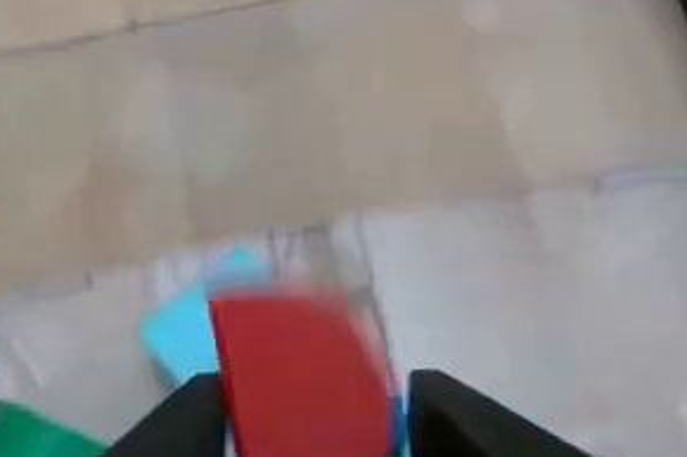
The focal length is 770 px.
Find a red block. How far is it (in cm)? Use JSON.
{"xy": [302, 436], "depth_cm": 9.7}
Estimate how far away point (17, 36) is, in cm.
25.0
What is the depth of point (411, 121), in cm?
22.8
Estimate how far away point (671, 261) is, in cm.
20.7
